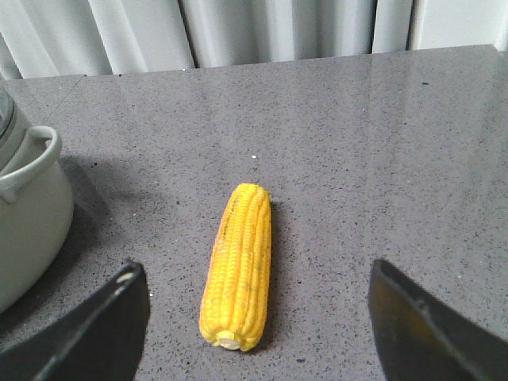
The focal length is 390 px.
Query: How wide must the gripper open to fit around the corn?
Result: Approx. 2 in
Query: If I'm looking through this camera, how far away is the corn?
Result: Approx. 12 in
